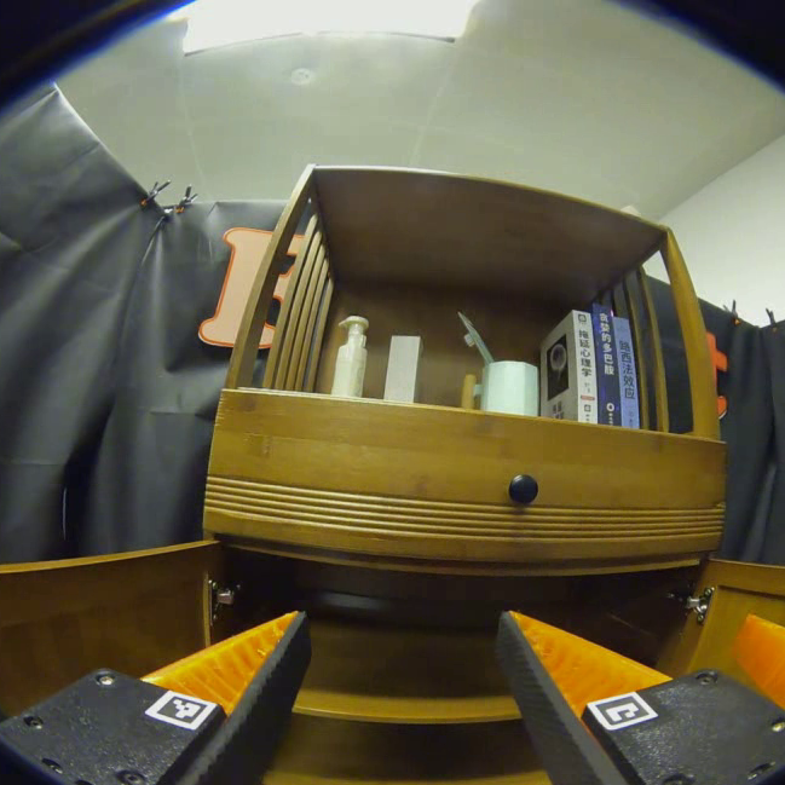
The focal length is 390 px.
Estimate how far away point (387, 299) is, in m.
0.703
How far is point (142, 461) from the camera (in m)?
0.641
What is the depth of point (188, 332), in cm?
71.2
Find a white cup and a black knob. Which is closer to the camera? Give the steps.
White cup: pixel (507, 391), depth ≈ 49.8 cm
Black knob: pixel (523, 485), depth ≈ 31.2 cm
Compare the depths: 31.2 < 49.8
Answer: black knob
